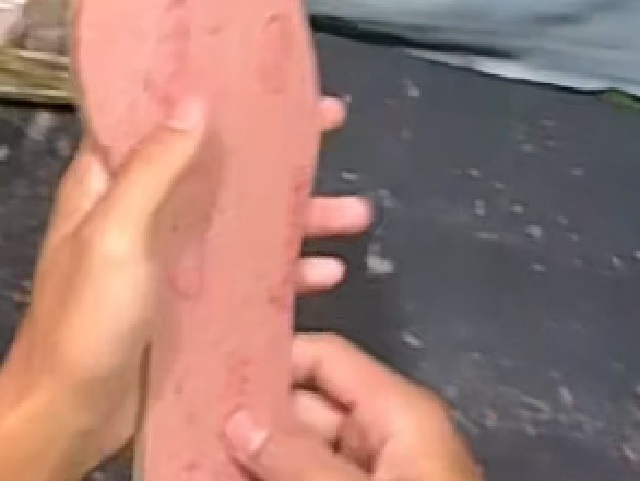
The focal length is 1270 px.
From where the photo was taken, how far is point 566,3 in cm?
95.5

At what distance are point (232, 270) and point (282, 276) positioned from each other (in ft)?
0.07

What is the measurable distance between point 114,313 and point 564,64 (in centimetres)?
69.3

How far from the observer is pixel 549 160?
0.68m

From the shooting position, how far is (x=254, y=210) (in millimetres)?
441

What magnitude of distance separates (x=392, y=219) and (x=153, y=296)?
0.28 meters

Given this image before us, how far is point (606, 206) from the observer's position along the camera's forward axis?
2.211 feet

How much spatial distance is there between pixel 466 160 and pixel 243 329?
0.26 meters

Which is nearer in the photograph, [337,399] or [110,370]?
[110,370]

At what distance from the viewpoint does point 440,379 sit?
2.133ft

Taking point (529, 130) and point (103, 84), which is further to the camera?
point (529, 130)

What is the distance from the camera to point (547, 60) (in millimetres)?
1012

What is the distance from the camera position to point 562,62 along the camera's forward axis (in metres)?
1.01

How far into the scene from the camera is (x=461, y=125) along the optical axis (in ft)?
2.23

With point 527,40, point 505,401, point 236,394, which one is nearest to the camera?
point 236,394

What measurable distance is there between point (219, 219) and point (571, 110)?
31.9cm

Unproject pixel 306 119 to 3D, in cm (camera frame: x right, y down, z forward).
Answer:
(-0.5, -4.3, 44.7)

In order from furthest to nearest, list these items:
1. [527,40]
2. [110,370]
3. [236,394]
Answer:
[527,40]
[236,394]
[110,370]

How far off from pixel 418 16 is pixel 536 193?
322 millimetres

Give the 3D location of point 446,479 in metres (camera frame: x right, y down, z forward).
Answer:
(0.040, 0.077, 0.414)

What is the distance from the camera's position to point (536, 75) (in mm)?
1022

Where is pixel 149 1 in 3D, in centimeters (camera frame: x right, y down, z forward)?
(-5.6, -7.9, 41.8)

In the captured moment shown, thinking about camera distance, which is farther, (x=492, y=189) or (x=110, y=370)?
(x=492, y=189)
